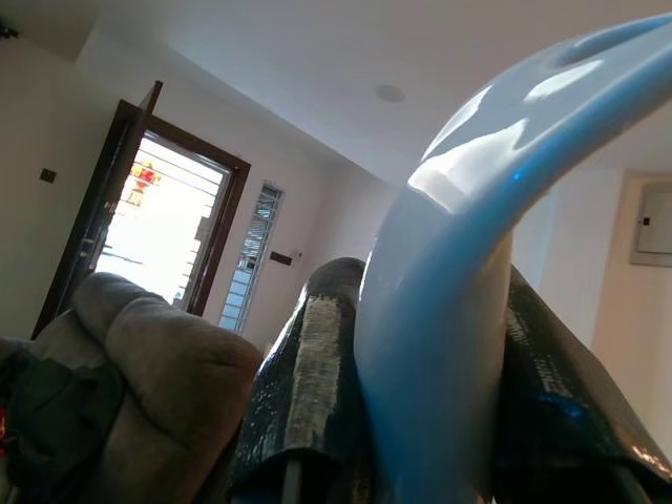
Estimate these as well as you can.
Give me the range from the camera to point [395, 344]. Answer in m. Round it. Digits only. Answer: 0.06
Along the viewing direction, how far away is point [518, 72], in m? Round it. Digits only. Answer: 0.07
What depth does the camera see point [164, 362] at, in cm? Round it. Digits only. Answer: 86
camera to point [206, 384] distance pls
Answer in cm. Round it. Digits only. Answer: 82
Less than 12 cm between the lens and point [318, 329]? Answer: yep
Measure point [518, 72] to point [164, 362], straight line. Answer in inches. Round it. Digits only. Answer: 36
